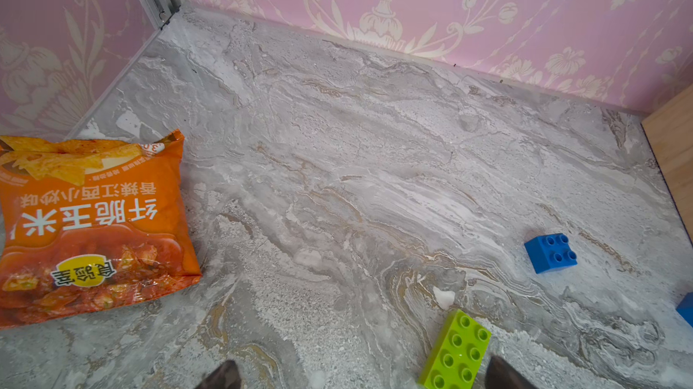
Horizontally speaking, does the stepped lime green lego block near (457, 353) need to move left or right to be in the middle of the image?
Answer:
left
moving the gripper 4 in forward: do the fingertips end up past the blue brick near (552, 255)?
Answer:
no
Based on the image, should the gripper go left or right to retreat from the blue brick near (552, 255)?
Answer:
left
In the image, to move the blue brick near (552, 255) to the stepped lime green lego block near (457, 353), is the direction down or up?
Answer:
down
